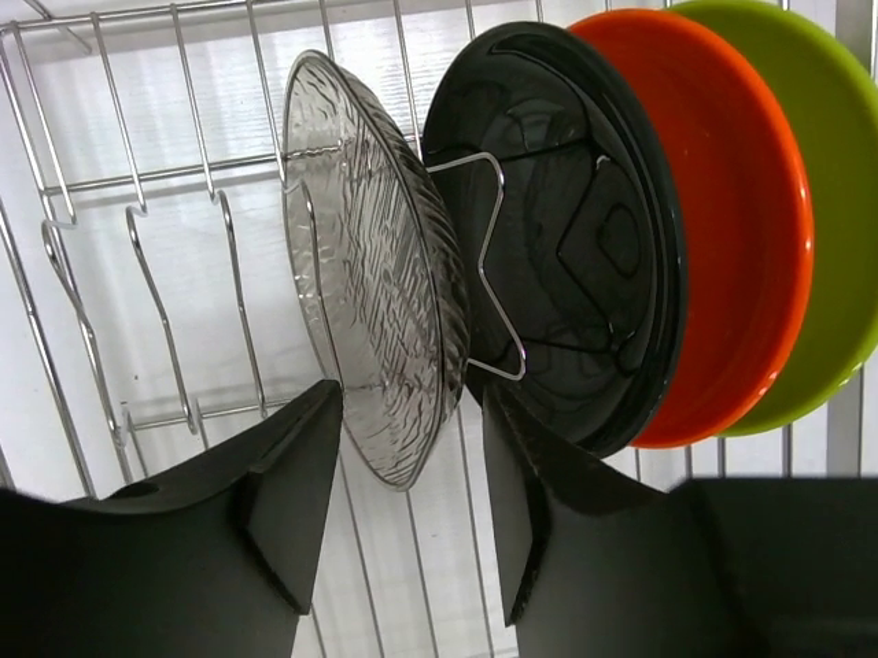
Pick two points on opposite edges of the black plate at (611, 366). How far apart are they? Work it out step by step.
Actual size ≈ 12.9 cm
Edge pixels: (498, 28), (641, 428)
Size in pixels = √((641 − 498)² + (428 − 28)²) = 425 px
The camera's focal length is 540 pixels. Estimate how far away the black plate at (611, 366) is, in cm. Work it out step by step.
Depth = focal length × actual size ÷ size in pixels = 540 × 12.9 ÷ 425 = 16.4 cm
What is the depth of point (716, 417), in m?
0.16
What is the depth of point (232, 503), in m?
0.07
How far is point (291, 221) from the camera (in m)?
0.24
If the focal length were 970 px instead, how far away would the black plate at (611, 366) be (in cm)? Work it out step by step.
Depth = focal length × actual size ÷ size in pixels = 970 × 12.9 ÷ 425 = 29.4 cm
